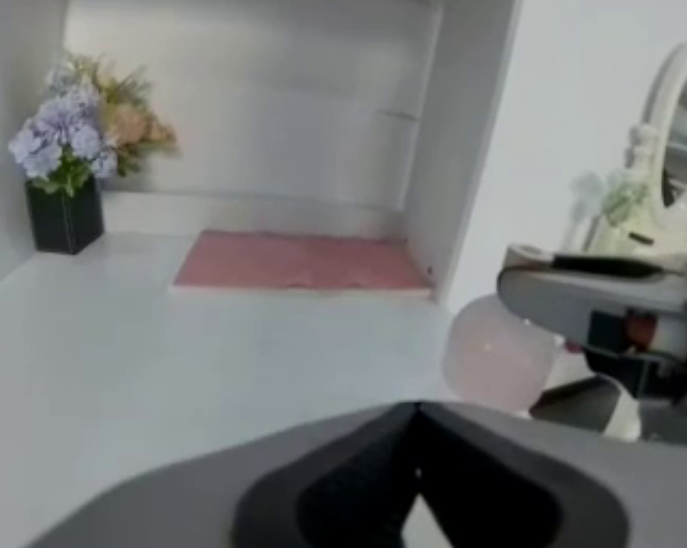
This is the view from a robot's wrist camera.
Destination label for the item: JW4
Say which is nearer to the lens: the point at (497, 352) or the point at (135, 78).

point at (497, 352)

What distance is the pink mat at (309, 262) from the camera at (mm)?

527

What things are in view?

flowers in a pot, a flat mat, a mirror, a gripper

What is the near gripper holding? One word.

nothing

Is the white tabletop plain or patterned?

plain, no clear pattern

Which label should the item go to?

The item should go to the label JW4.

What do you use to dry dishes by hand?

a dish towel

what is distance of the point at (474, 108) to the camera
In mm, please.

388

